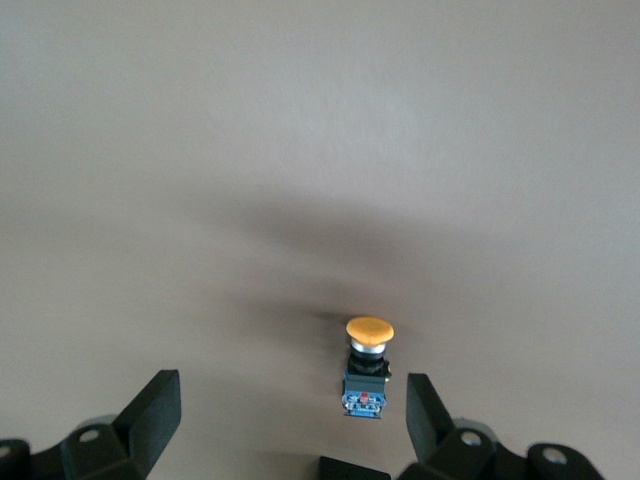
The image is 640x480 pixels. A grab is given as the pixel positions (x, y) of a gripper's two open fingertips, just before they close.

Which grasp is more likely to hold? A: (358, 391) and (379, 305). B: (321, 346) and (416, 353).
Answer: B

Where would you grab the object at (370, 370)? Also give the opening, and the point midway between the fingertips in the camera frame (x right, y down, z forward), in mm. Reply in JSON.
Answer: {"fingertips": [[332, 360], [401, 364]], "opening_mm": 59, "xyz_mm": [38, 103, 331]}

